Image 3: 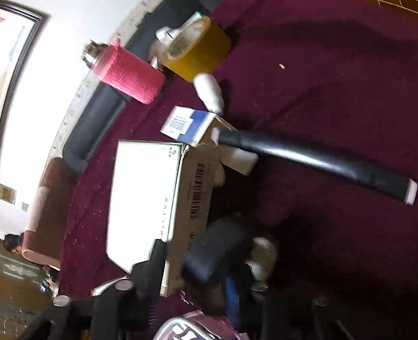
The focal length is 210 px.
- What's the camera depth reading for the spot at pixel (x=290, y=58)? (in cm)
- About 18.7 centimetres.
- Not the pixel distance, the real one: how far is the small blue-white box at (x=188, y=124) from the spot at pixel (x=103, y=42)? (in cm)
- About 155.9 centimetres.
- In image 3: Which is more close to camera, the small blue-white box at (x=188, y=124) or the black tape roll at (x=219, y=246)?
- The black tape roll.
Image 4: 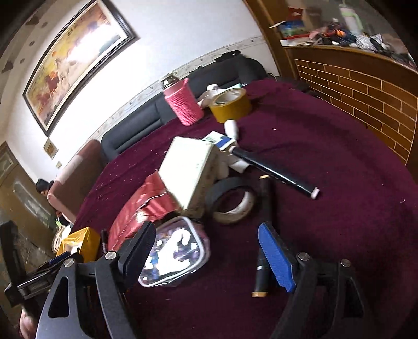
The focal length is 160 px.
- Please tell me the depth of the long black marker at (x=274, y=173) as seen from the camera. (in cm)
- About 19.7 centimetres.
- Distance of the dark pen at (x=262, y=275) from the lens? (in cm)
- About 12.3 centimetres.
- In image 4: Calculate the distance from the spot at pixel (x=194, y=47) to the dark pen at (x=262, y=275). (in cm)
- About 178.6 centimetres.
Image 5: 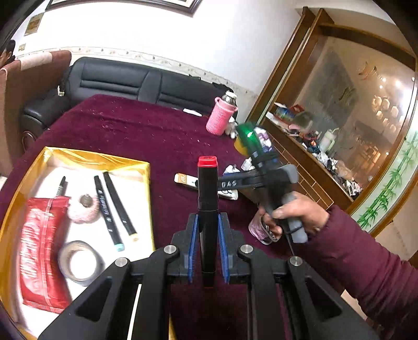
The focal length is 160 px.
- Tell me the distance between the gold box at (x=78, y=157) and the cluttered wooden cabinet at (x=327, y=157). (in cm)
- About 136.9 centimetres.
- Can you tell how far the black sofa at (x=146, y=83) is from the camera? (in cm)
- About 121.4 centimetres.
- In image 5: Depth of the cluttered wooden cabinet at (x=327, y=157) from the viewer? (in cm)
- About 97.2 centimetres.
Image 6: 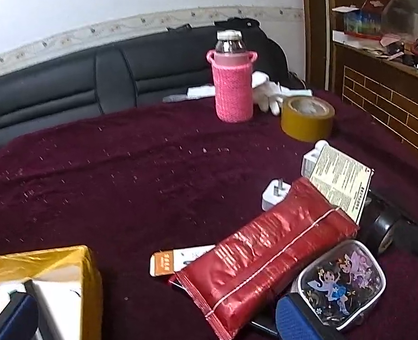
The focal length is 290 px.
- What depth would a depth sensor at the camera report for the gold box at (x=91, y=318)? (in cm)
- About 21.1 centimetres.
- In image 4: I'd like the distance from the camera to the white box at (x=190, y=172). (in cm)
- About 20.6 centimetres.
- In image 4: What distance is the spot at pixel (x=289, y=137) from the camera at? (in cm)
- About 24.5 centimetres.
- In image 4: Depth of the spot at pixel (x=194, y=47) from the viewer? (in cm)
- About 119.5 centimetres.
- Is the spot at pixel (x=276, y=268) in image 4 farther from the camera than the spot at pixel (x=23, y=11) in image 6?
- Nope.
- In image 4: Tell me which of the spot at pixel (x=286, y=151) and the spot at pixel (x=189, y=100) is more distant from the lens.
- The spot at pixel (x=189, y=100).
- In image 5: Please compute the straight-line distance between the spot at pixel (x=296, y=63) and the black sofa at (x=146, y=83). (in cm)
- About 151.7 centimetres.
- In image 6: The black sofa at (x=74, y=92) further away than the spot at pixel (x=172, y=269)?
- Yep.
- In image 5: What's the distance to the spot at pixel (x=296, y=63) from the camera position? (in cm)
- About 117.2 centimetres.
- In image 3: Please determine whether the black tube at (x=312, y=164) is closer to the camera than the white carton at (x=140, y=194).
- Yep.
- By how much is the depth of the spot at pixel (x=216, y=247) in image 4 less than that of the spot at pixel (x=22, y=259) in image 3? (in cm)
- 188.5 centimetres.
